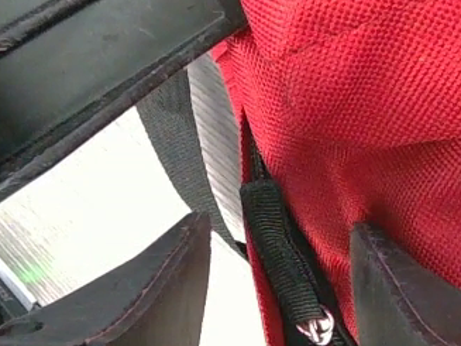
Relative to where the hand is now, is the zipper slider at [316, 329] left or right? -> Right.
